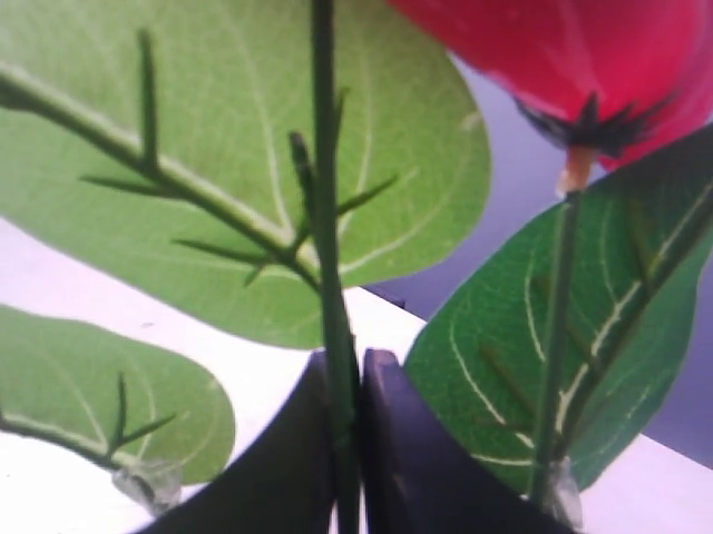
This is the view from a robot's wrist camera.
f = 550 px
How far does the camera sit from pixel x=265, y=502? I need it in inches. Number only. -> 2.5
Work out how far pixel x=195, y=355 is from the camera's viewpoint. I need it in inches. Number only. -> 17.0
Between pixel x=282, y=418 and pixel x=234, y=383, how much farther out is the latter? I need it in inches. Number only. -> 12.4
